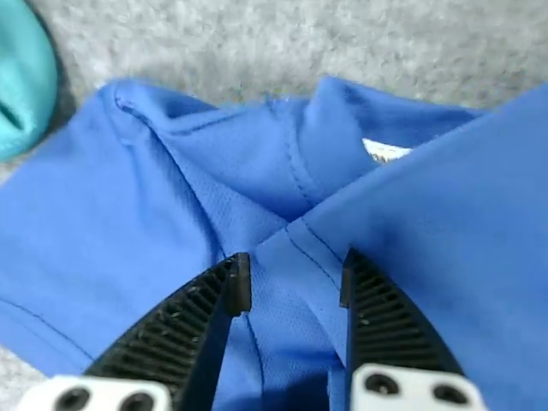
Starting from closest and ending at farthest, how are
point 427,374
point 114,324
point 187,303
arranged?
point 427,374 → point 187,303 → point 114,324

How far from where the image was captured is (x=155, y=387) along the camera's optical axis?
0.07 m

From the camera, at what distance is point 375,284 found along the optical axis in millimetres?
111

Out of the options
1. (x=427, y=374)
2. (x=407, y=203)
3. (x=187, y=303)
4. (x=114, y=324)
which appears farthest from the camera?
(x=114, y=324)

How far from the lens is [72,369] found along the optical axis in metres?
0.17

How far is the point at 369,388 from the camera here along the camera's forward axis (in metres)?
0.07

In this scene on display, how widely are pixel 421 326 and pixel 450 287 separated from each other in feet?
0.19

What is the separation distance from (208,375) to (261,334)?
0.07m

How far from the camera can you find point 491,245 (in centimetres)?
13.7

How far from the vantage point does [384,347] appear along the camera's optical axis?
0.09 metres

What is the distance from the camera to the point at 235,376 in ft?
0.55

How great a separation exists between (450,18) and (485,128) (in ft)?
0.13

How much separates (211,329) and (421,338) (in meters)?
0.05

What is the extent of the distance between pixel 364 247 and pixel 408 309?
0.04 meters

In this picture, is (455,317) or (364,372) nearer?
(364,372)

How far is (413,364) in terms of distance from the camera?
82 mm

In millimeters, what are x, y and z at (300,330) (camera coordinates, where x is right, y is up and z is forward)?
(14, -53, 157)

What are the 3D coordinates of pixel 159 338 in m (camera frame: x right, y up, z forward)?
(-0.024, -0.032, 0.090)

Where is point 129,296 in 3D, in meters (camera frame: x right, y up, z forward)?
(-0.055, -0.039, 0.158)

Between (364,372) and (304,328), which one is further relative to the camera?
(304,328)

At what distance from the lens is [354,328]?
0.09 metres

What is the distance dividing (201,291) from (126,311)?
0.07 m

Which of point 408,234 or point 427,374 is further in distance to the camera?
point 408,234
